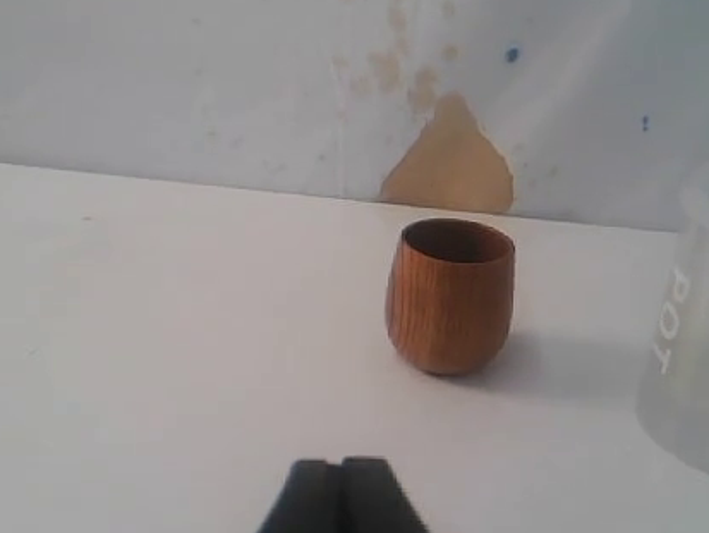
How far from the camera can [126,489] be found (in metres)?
0.379

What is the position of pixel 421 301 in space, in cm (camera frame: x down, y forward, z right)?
(2.0, 47.2, 3.7)

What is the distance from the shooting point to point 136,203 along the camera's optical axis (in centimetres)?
66.9

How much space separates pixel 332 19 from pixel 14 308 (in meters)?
0.313

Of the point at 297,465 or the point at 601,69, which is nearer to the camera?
the point at 297,465

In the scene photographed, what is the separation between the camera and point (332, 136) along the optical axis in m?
0.685

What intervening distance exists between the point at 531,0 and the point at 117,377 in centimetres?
40.0

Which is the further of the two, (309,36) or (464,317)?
(309,36)

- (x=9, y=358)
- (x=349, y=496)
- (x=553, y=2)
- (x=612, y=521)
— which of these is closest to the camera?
(x=349, y=496)

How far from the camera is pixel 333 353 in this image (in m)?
0.500

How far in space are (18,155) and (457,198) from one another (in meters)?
0.371

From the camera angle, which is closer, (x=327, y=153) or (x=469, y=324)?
(x=469, y=324)

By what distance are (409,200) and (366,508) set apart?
61.8cm

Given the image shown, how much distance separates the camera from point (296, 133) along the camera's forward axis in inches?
26.97

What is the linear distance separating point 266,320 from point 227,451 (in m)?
0.128

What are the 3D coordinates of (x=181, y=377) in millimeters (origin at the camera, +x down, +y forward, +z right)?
(61, 462, -96)

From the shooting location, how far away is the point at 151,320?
512 mm

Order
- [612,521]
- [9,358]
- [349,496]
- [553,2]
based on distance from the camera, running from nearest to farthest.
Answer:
[349,496]
[612,521]
[9,358]
[553,2]

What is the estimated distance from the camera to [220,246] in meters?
0.613

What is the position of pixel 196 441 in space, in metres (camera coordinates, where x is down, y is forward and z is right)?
(0.086, 0.415, -0.078)

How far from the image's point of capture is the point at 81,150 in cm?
70.2

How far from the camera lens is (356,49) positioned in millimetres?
650

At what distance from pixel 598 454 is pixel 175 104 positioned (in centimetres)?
42.5
